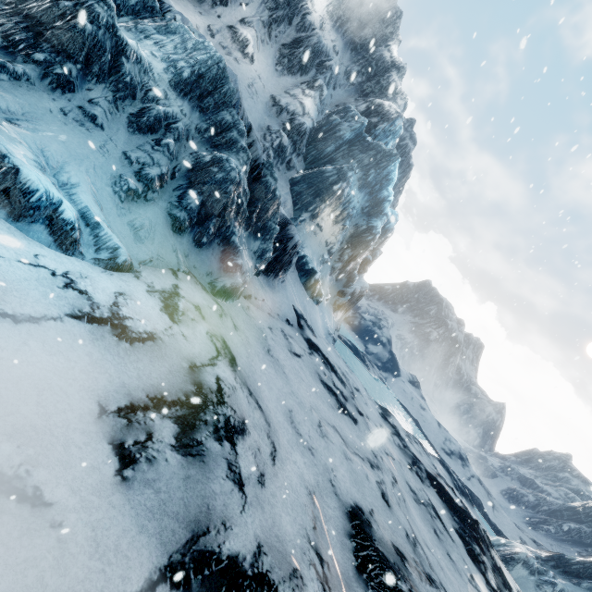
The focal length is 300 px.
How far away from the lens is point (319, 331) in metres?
20.3

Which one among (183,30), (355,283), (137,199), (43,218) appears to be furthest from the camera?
(355,283)

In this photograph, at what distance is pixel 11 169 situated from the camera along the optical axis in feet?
14.8

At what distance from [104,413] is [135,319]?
1.91 m

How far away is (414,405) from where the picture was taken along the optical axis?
47.0 metres

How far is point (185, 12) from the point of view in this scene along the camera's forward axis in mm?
16844

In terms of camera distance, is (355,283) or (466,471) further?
(466,471)

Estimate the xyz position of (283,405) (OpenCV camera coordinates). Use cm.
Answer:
(-35, 310, 836)

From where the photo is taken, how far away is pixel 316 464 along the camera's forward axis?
7590 mm

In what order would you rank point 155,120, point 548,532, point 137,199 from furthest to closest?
point 548,532 → point 155,120 → point 137,199

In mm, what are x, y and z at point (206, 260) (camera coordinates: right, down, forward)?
(-2848, -1136, 9445)

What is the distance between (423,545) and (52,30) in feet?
56.3

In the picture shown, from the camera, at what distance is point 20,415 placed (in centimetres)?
321

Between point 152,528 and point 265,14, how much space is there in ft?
96.8

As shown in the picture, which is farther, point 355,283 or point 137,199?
point 355,283

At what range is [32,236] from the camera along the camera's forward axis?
15.9ft

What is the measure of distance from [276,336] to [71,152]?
8.38 metres

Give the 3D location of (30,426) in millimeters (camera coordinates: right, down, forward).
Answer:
(-2880, 1417, 3205)

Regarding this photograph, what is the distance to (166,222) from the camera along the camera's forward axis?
8164 mm

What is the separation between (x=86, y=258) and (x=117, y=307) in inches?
47.5

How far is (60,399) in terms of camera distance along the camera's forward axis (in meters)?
3.64

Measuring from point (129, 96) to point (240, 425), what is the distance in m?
8.68

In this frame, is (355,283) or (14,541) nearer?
(14,541)
